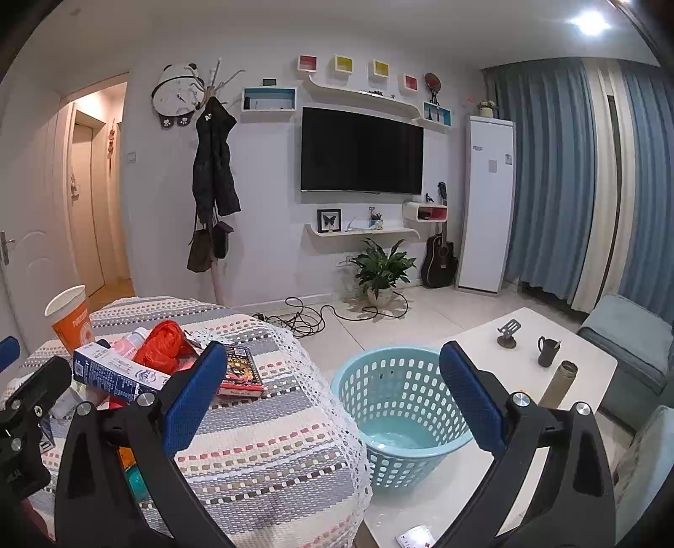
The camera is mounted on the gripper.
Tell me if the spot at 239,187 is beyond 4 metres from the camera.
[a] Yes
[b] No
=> [b] No
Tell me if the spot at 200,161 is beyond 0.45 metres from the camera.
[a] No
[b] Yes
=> [b] Yes
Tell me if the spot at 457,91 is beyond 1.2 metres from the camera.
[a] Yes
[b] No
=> [a] Yes
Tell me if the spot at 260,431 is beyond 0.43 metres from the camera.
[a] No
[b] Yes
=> [a] No
